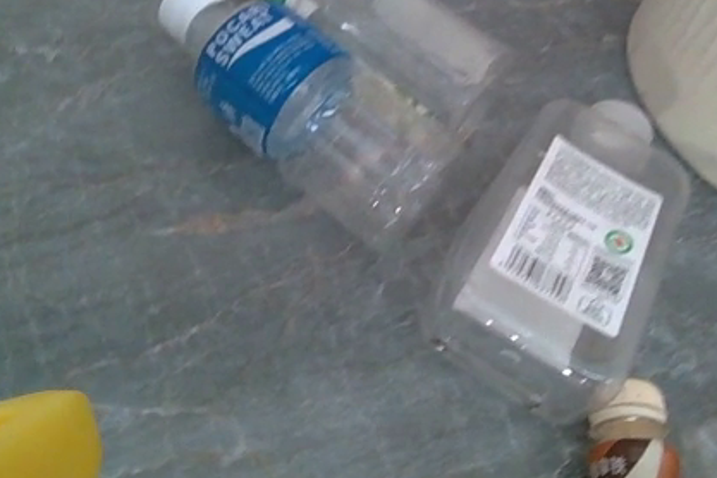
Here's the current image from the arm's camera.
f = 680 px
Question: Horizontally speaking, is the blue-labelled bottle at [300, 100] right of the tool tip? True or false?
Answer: False.

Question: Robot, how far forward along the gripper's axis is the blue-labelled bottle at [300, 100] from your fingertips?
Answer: Around 20.7 cm.

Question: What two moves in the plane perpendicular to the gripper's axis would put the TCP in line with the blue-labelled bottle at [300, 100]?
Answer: Left: 5.8 cm, down: 2.6 cm.

